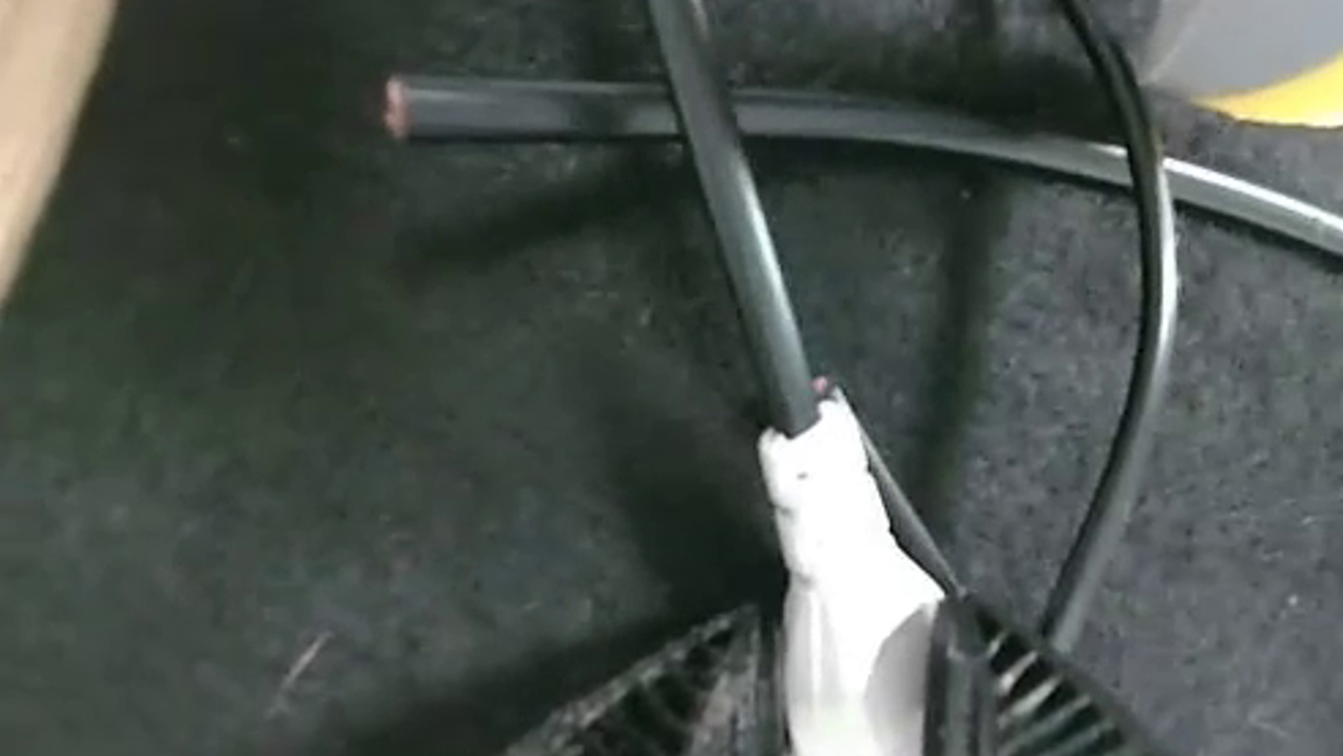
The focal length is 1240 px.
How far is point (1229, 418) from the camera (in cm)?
15.1
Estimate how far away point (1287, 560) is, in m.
0.158
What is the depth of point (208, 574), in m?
0.110
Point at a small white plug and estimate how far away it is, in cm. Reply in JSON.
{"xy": [847, 670], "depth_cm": 11.6}
